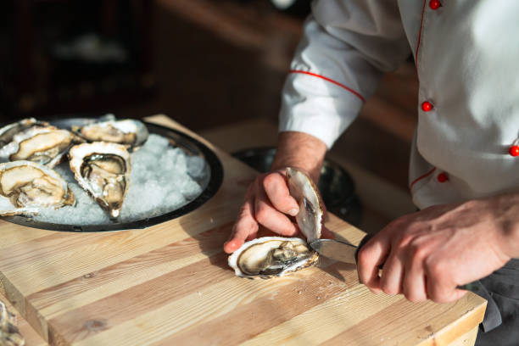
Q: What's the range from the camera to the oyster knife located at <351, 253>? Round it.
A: 0.78m
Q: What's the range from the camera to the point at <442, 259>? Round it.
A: 0.71m
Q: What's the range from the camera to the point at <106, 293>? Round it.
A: 0.75m
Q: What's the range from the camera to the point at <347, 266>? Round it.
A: 0.81m
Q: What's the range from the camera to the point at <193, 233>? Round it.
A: 0.85m
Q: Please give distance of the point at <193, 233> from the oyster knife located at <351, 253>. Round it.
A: 0.17m
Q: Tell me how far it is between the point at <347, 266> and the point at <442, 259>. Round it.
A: 0.13m
